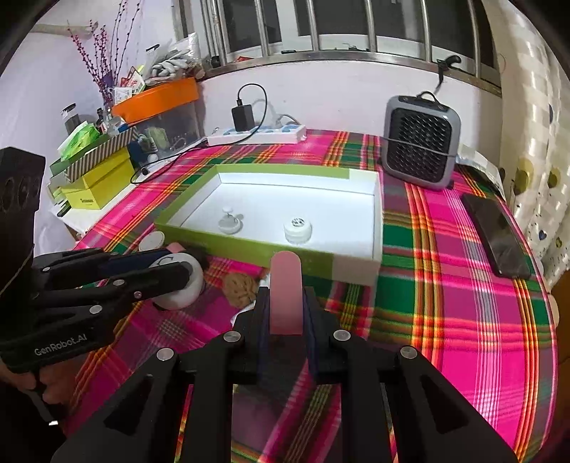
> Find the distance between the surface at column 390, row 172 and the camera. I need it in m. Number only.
0.305
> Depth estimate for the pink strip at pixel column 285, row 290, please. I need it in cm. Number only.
11.6
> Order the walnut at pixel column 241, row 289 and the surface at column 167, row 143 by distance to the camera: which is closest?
walnut at pixel column 241, row 289
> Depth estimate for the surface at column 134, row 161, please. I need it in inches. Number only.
20.8
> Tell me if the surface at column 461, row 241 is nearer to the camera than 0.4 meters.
Yes.
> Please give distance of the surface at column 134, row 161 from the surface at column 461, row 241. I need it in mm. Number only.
785
